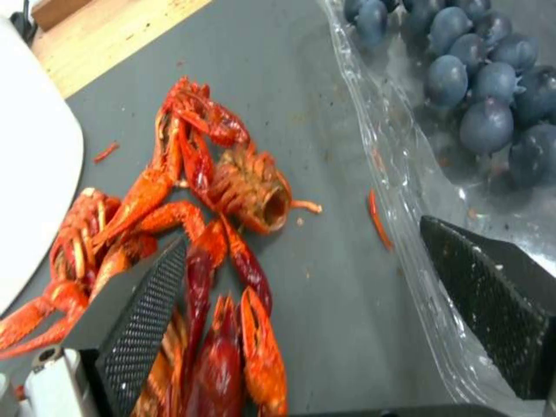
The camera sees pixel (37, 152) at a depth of 18.0 centimetres.
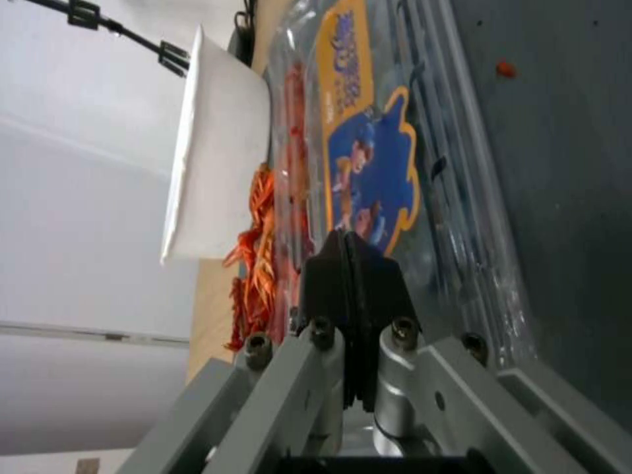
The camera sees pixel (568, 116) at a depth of 10.4 centimetres.
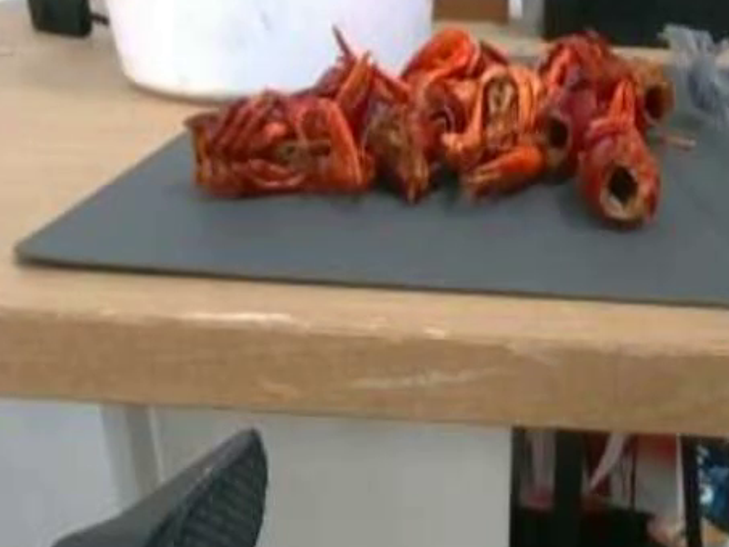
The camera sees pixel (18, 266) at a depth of 27.6 centimetres.
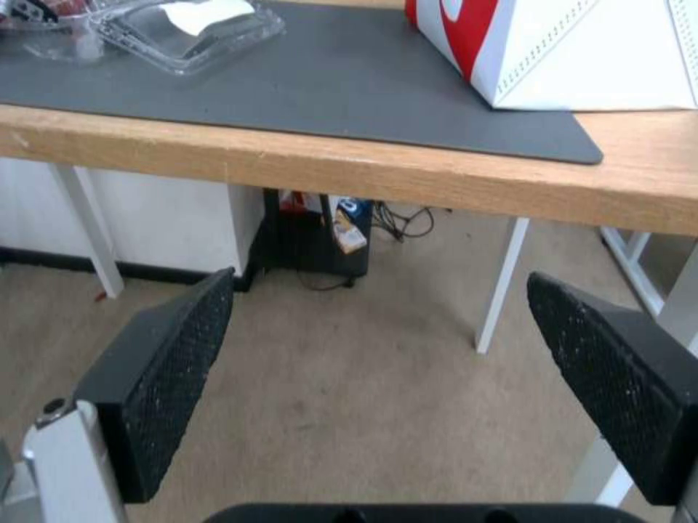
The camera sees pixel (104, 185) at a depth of 115.9 centimetres.
